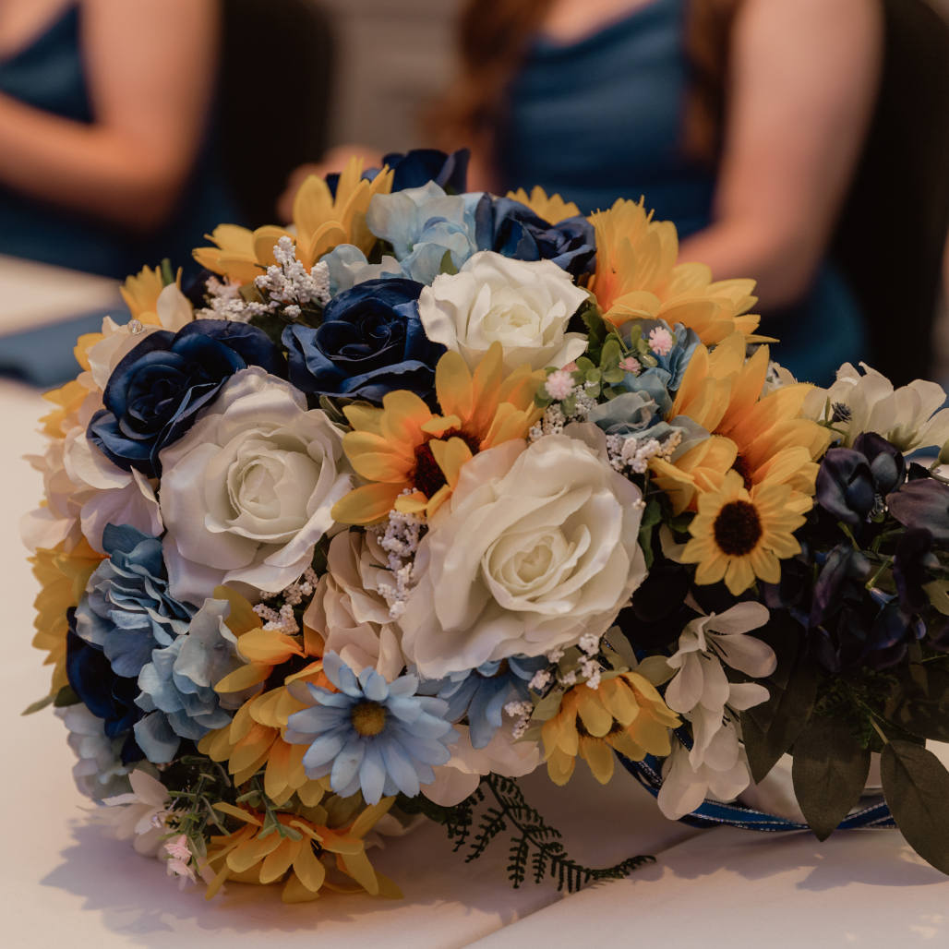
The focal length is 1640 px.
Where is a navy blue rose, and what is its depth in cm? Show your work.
Pixel: (173, 386)
Endpoints: (99, 445), (257, 328)
Size in pixels = sqrt((257 - 99)^2 + (445 - 328)^2) = 197 px
Actual size: about 8.5 cm
Distance = focal length * actual size / size in pixels = 1640 * 8.5 / 197 = 70.8 cm
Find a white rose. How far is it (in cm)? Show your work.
Pixel: (524, 555)
Endpoints: (414, 662), (612, 470)
Size in pixels = sqrt((612 - 414)^2 + (662 - 470)^2) = 276 px
Actual size: about 11.0 cm
Distance = focal length * actual size / size in pixels = 1640 * 11.0 / 276 = 65.4 cm
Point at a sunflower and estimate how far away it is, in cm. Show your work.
Pixel: (431, 439)
Endpoints: (332, 511), (530, 369)
Size in pixels = sqrt((530 - 332)^2 + (511 - 369)^2) = 244 px
Actual size: about 9.9 cm
Distance = focal length * actual size / size in pixels = 1640 * 9.9 / 244 = 66.5 cm
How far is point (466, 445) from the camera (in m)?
0.673
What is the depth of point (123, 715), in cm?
73.8
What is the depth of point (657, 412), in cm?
69.3
